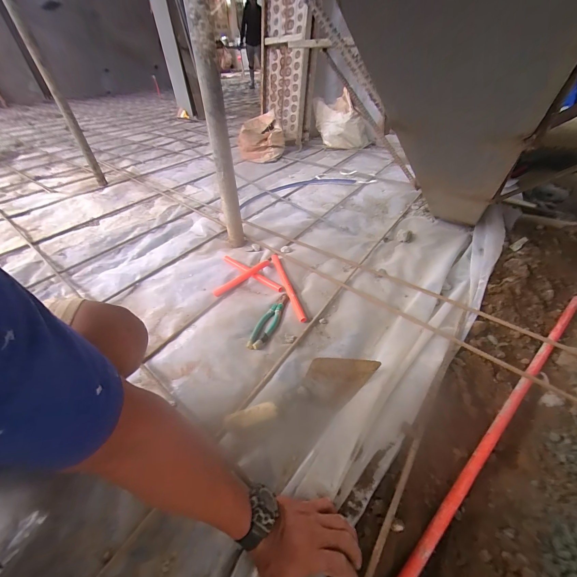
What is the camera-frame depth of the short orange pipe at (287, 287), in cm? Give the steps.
Opposite edges: (273, 254), (304, 322)
Actual span across the line of sight ≈ 24.0 cm
Apparent span = sqrt((304 - 273)^2 + (322 - 254)^2) = 75 px
Focal length ≈ 260 px
Distance = focal length * actual span / apparent span = 260 * 24.0 / 75 = 83.2 cm
